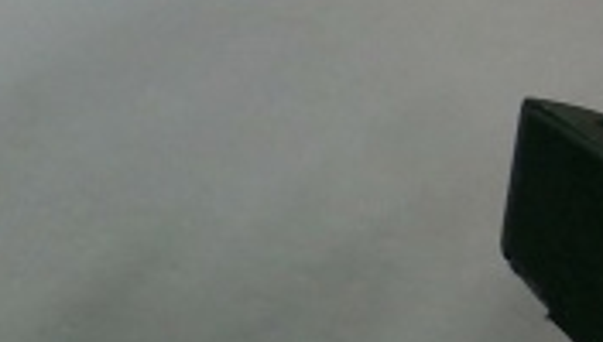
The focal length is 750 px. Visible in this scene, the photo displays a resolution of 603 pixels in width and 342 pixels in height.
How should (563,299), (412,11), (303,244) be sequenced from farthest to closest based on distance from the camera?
1. (412,11)
2. (303,244)
3. (563,299)

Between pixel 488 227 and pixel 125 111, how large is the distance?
70 millimetres

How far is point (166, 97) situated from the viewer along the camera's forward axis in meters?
0.15

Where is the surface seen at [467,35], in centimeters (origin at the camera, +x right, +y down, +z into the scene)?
(3.3, -2.8, 15.5)

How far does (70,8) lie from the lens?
154 millimetres

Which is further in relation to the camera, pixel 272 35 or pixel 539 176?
pixel 272 35

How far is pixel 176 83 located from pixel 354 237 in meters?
0.05

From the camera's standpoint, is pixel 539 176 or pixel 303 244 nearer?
pixel 539 176

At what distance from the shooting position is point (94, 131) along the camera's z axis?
14.2cm

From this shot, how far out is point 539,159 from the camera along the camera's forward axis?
0.317 feet

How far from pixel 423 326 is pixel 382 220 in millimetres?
19

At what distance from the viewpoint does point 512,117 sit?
14.8 cm

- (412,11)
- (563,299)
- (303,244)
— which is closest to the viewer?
(563,299)

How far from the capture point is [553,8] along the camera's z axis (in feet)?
0.52

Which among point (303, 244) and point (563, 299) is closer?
point (563, 299)

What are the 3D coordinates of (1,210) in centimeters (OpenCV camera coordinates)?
(-5.6, 0.8, 13.4)

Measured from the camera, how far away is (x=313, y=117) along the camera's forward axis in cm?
14.6

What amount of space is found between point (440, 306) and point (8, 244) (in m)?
0.08

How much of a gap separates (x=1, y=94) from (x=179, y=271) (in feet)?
0.17

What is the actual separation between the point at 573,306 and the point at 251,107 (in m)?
0.07

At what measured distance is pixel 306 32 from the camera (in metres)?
0.15

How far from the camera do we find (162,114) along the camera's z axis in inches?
5.68

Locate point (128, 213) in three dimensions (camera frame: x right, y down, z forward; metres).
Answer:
(-0.032, 0.008, 0.136)
